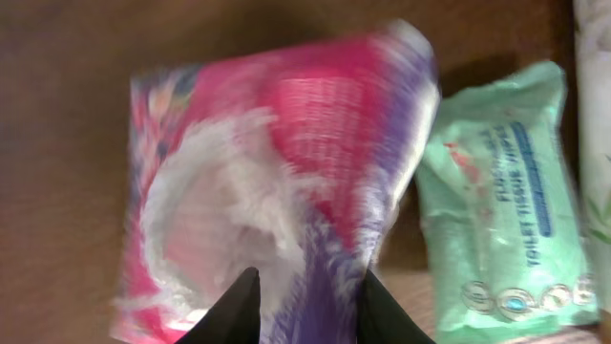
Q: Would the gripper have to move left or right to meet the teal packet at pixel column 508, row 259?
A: Right.
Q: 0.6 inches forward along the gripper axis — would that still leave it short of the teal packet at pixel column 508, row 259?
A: Yes.
